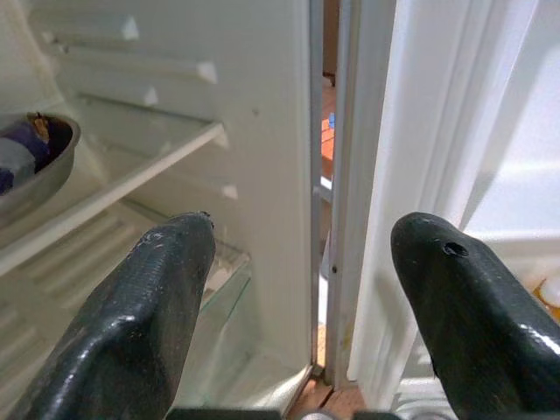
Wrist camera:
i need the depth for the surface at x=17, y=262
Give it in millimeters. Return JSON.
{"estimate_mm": 221}
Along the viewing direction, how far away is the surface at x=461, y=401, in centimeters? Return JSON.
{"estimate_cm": 7.1}
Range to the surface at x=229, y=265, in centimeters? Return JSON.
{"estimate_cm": 44.2}
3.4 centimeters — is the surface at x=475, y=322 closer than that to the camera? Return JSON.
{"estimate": false}
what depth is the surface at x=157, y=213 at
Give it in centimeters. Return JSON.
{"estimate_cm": 47.5}
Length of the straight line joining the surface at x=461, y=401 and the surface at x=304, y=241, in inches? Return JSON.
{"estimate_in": 11.9}
